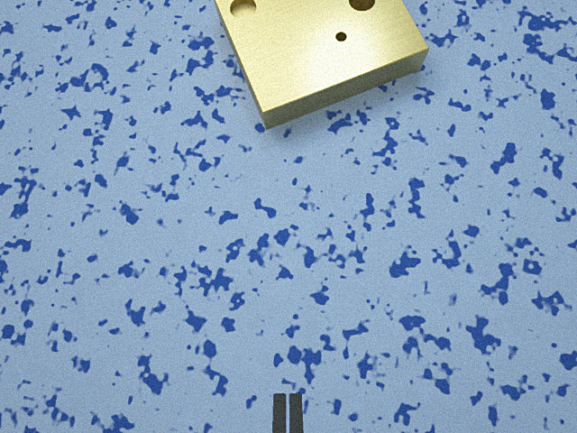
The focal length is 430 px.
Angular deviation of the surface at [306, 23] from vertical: 90°
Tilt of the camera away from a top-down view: 14°
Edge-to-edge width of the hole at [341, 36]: 0.006 m
